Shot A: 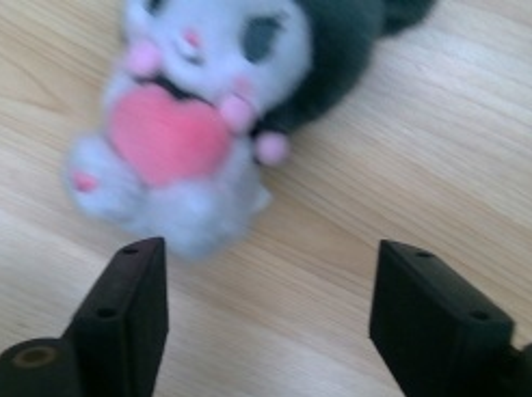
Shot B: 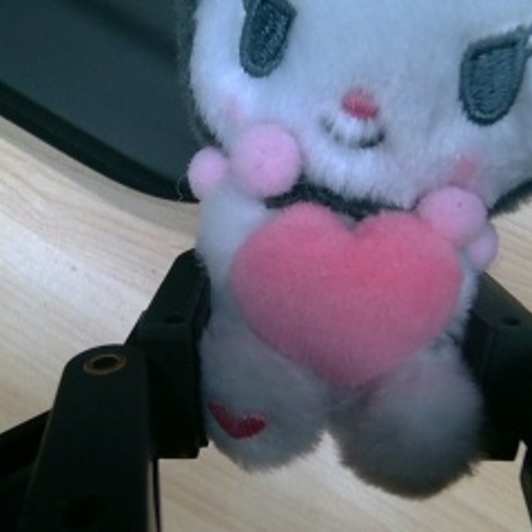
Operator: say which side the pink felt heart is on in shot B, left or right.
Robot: right
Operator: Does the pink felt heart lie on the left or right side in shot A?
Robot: left
